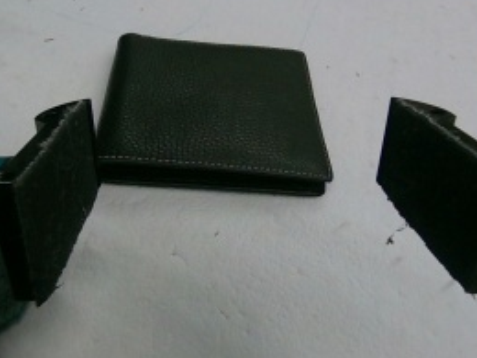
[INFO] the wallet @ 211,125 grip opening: 10.8 cm
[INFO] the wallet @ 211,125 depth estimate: 19.5 cm
